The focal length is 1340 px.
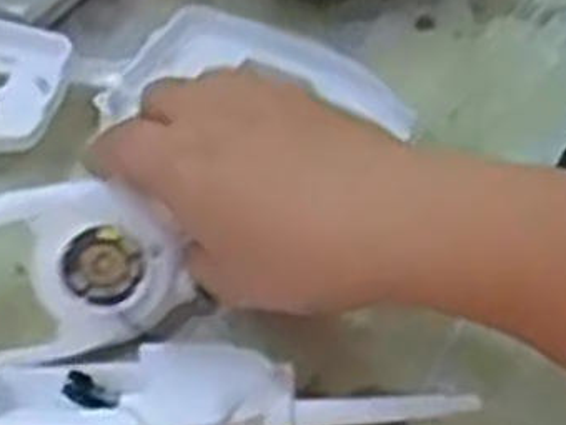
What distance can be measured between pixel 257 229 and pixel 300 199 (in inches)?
0.68

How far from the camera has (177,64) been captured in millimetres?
536

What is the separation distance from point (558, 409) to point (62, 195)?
0.185 metres

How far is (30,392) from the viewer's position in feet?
1.499

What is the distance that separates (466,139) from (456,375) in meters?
0.112

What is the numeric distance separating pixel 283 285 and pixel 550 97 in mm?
184

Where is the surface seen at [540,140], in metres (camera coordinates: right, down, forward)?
(0.103, -0.029, 0.531)

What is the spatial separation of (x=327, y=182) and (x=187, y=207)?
0.158 ft

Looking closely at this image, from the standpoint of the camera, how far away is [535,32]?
1.842 feet

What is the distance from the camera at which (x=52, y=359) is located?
1.510 feet

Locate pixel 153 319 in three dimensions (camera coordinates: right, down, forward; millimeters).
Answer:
(-45, 37, 470)

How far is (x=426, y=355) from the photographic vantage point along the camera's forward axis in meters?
0.468

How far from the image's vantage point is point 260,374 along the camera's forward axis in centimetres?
42.7

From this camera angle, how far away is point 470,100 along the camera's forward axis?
0.538 metres

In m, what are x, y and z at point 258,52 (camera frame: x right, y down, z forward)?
(-0.009, -0.063, 0.530)

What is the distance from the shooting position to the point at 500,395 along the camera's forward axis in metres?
0.458

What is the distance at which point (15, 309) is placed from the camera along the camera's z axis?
0.500 meters
